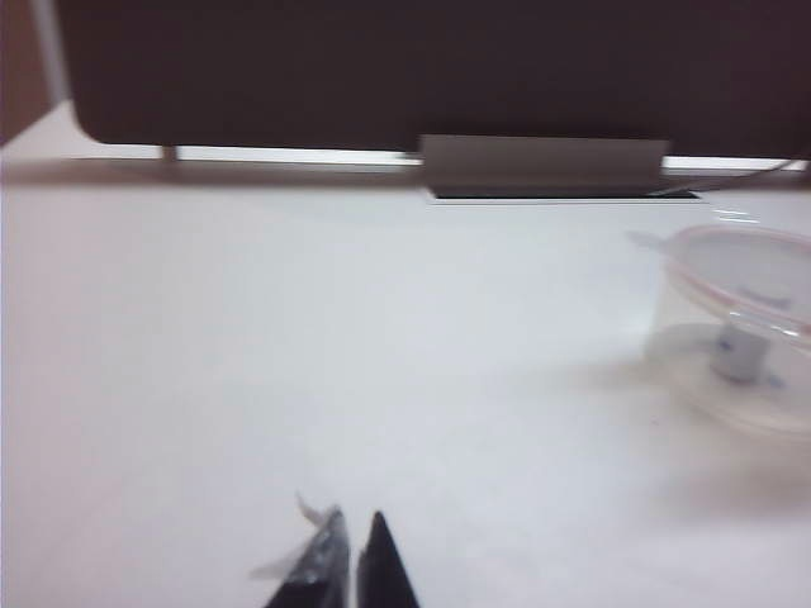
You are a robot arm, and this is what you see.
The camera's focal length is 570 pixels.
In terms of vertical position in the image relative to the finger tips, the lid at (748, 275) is further up.
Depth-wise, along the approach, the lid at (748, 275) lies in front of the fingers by 32.9 centimeters.
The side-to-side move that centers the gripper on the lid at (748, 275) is 25.6 centimeters right.
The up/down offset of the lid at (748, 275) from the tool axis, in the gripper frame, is 11.2 centimeters down.
